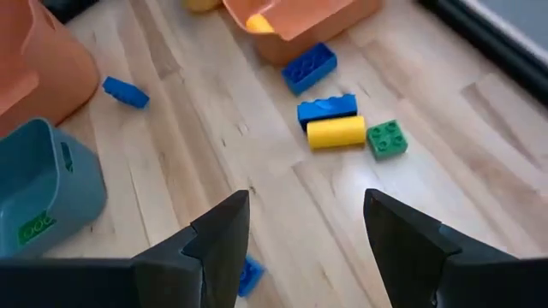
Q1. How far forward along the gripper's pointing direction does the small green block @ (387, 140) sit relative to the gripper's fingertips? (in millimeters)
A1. About 175 mm.

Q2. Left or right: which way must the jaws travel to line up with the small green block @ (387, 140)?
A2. Right.

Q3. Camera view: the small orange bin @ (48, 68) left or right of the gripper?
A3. Left.

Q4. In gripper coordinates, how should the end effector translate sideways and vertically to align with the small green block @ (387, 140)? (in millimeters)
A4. Right 101 mm, down 29 mm.

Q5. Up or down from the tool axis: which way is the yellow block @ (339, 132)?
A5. Down.

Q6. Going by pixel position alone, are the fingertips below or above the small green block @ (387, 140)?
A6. Below.

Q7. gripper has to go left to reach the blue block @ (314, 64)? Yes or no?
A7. No.

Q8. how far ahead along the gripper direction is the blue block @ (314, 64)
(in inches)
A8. About 10.5 in.

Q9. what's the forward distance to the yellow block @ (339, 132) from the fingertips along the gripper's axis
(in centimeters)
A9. About 18.7 cm.

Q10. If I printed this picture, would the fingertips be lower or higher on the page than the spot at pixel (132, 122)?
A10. Lower.

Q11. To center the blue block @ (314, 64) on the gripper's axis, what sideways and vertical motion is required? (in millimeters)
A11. Right 35 mm, up 41 mm.

